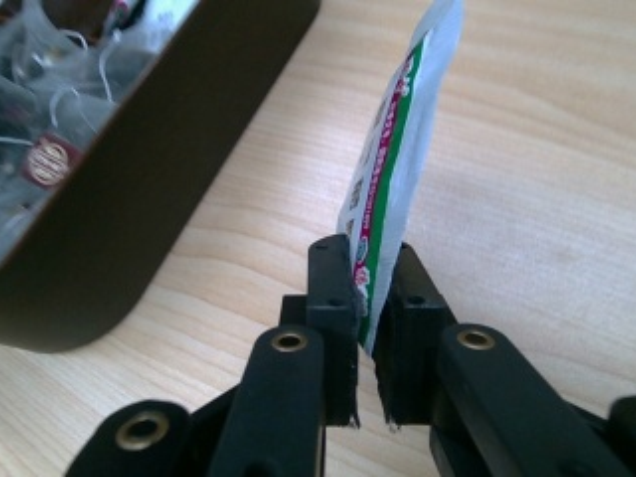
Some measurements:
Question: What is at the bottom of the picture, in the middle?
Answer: A black robotic gripper

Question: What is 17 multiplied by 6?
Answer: It's 102

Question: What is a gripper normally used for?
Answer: It is used to grasp and hold objects so they can be moved.

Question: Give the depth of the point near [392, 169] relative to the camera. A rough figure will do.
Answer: Maybe 78 millimetres.

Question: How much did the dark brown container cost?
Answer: The photo doesn't show its price, so I can't tell.

